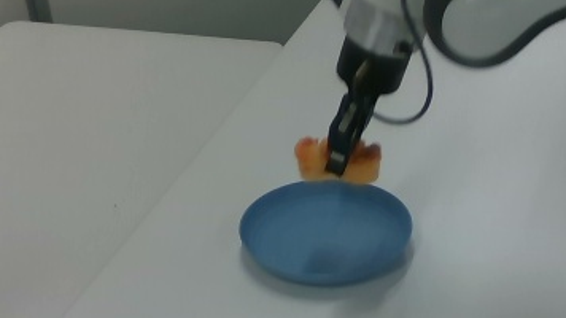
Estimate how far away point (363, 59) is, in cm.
103.2
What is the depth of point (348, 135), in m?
1.059
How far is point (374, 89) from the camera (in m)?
1.050
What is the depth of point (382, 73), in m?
1.036
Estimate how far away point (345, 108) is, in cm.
106.7
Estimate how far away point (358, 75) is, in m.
1.043
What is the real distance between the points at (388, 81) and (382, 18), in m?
0.081
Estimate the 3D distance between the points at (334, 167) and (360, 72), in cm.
14.0
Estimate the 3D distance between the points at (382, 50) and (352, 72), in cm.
4.8
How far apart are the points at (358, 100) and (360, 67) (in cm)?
3.9
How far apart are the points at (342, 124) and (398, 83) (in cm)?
7.6
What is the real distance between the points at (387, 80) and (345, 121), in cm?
6.3
